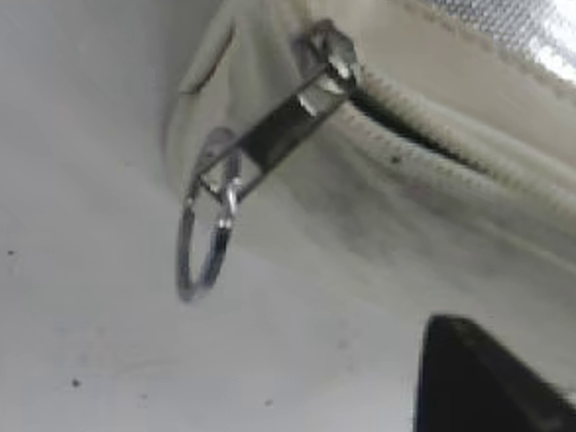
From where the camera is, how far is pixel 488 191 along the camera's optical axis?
148 millimetres

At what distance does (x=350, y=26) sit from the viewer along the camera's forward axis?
145 millimetres

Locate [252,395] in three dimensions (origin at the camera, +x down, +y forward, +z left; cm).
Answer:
(4.9, 27.1, 1.0)

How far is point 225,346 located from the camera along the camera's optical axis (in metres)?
0.271

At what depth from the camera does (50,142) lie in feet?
0.877

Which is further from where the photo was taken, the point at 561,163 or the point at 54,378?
the point at 54,378

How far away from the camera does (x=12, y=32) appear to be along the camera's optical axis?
10.61 inches

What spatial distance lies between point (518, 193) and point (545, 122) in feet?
0.044

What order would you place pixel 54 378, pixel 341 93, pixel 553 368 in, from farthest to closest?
pixel 54 378 → pixel 553 368 → pixel 341 93

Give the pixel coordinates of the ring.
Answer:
[207, 242]

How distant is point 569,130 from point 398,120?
2.8cm

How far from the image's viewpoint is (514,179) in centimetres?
14.8

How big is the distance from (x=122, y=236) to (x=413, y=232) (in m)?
0.123

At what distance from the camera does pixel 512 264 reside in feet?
0.525

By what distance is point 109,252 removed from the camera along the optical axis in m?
0.266

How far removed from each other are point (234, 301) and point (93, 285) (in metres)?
0.040

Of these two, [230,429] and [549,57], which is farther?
[230,429]

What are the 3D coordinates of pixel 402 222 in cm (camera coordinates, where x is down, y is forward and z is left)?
(0.1, 16.4, -1.9)
